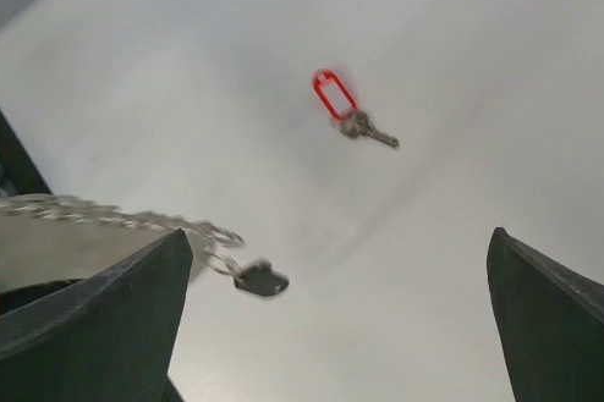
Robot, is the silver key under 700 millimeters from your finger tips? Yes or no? yes
